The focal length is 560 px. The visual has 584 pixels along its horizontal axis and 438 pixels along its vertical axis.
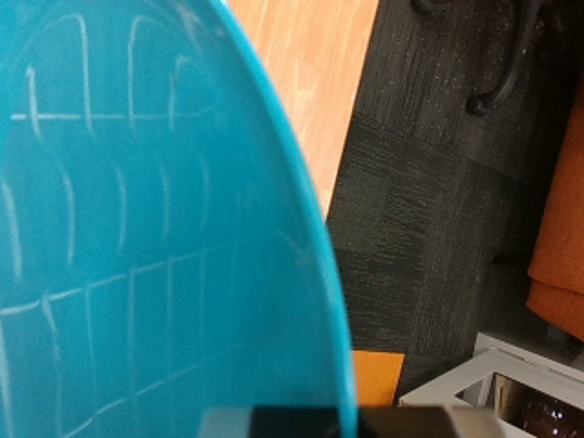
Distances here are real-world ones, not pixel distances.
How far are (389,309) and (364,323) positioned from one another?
96mm

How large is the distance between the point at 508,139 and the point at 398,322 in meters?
0.667

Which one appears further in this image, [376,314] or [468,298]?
[468,298]

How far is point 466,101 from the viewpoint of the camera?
1596 millimetres

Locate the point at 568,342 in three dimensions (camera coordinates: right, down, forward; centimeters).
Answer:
(100.5, 46.8, 211.8)

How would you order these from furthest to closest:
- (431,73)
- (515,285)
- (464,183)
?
(515,285), (464,183), (431,73)

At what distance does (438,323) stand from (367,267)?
0.368 metres

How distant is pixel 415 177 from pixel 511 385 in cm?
81.8

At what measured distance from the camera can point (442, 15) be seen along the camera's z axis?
1.489m

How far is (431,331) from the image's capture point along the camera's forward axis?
167.3 centimetres

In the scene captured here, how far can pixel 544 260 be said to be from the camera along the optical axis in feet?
5.194

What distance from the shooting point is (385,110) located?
1.429 m

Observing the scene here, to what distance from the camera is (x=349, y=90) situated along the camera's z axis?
0.420 metres

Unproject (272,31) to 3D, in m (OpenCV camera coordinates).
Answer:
(-0.019, -0.124, 0.374)

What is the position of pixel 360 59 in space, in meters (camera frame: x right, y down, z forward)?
(0.044, -0.119, 0.421)

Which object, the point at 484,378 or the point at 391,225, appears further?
the point at 484,378

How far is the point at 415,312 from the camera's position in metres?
1.619

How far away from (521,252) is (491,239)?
0.155 metres

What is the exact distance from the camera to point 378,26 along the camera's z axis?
4.508ft

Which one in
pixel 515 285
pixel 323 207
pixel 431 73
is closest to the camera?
pixel 323 207

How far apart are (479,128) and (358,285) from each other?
23.73 inches

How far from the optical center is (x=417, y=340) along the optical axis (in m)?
1.643
